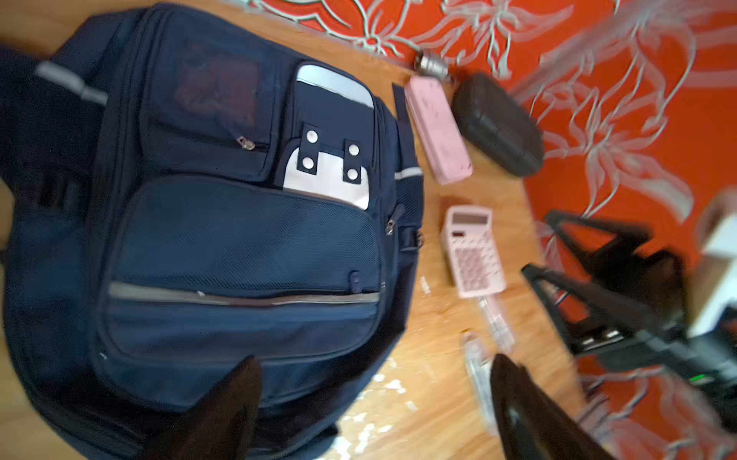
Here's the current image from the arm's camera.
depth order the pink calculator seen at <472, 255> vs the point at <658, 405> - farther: point at <658, 405>
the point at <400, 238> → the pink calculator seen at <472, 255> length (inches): 7
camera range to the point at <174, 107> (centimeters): 26
